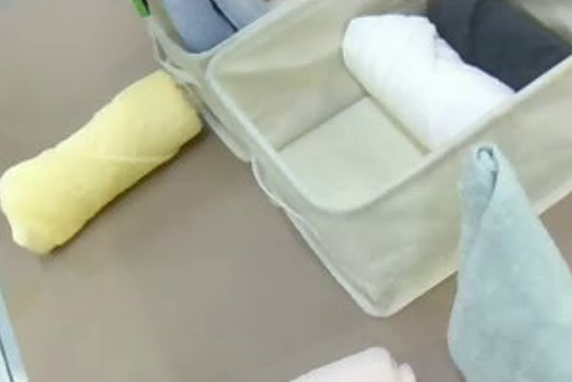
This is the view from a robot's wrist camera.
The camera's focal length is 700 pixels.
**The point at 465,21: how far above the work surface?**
7.7 cm

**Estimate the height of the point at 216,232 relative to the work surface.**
0.0 cm

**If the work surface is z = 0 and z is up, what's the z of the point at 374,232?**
11.2 cm

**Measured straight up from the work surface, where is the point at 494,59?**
6.9 cm

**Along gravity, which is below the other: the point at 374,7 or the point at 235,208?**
the point at 235,208

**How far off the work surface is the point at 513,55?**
7.5 cm

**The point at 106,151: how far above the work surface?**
6.4 cm

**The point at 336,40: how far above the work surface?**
8.3 cm

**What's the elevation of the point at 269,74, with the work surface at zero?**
9.3 cm

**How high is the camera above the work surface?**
50.0 cm

